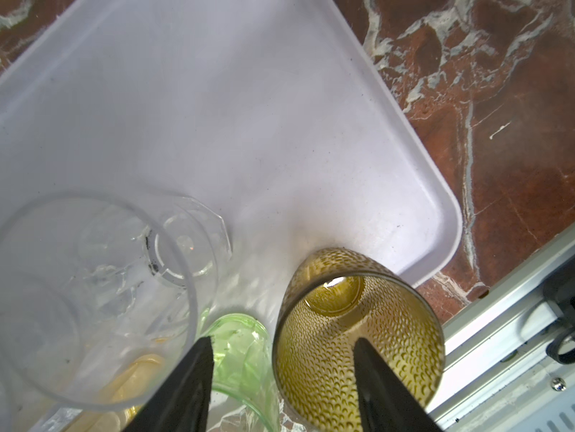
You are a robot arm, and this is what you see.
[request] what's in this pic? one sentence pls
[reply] A wrist-camera view of clear, green and amber drinking glasses near a pale tray on a reddish-brown marbled surface, with dark gripper fingers at the bottom edge.
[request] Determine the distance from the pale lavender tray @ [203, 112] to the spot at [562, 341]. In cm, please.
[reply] The distance is about 29.3 centimeters.
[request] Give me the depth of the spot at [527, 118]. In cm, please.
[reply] Estimated at 16.7 centimeters.
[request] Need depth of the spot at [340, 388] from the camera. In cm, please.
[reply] I'd estimate 12.7 centimeters.
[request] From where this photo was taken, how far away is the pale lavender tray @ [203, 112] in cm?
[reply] Looks like 16.8 centimeters.
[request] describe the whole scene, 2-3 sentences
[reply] A pale, round-cornered tray lies on a reddish-brown marbled surface with white veins. Clear glasses are at the lower left, with a green one and a textured amber one near the bottom centre by two dark gripper fingers. A silvery metal rail or frame runs along the lower right.
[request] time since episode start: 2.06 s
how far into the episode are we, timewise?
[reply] 2.06 s
